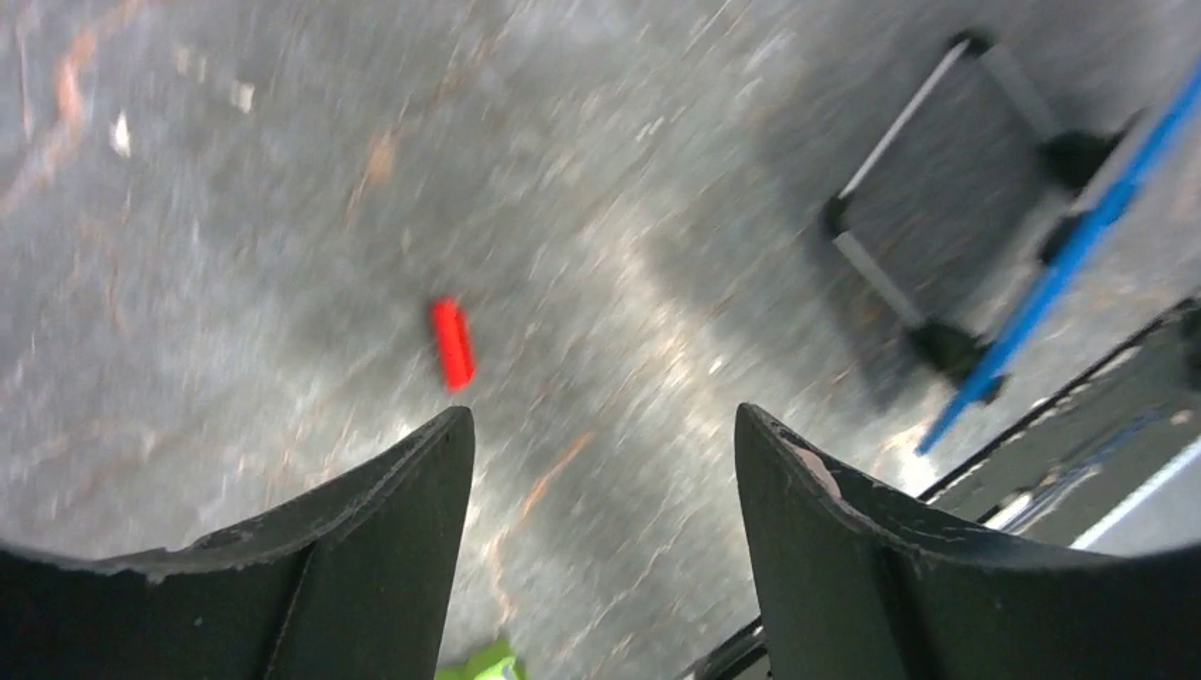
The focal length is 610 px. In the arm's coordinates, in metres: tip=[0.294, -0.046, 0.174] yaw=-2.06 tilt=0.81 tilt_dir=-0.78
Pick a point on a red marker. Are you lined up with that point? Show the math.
Red marker: at (448, 318)
Spot straight below the gripper: (509, 344)
Offset right in the picture ≈ -0.029 m
Offset up in the picture ≈ 0.014 m
Picture right, in the arm's axes = (cos(yaw), sin(yaw)) = (cos(-2.06), sin(-2.06)) = (-0.470, -0.883)
Picture up, in the arm's axes = (-sin(yaw), cos(yaw)) = (0.883, -0.470)
Move = offset right * picture right + offset up * picture up = -0.029 * (-0.470, -0.883) + 0.014 * (0.883, -0.470) = (0.026, 0.019) m
Goal = tip + move = (0.294, -0.046) + (0.026, 0.019) = (0.320, -0.027) m
Length of the move = sqrt(0.026^2 + 0.019^2) = 0.032 m
Lined up (within 0.02 m)? 0.032 >= 0.02, so no
